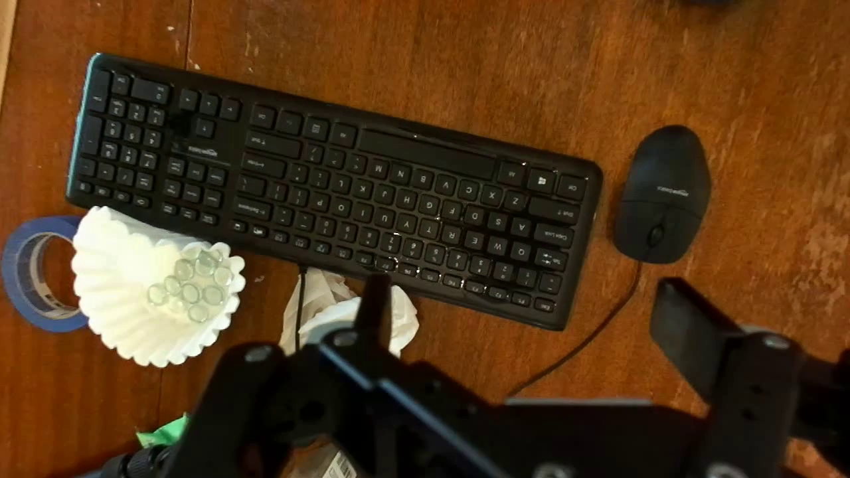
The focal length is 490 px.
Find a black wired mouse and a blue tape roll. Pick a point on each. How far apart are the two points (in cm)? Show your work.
Black wired mouse: pixel (663, 178), depth ≈ 35.7 cm
Blue tape roll: pixel (20, 286), depth ≈ 45.6 cm
Offset across the image ≈ 56.0 cm
Depth offset = 45.6 − 35.7 = 9.9 cm
Straight-line distance = √(offset across the image² + depth offset²) = √(56.0² + 9.9²) = 56.9 cm
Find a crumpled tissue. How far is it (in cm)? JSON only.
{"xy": [406, 321], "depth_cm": 41.5}
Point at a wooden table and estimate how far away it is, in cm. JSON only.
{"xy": [464, 60], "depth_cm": 39.4}
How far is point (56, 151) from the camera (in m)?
0.459
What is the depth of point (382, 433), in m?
0.098
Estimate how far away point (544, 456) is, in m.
0.072
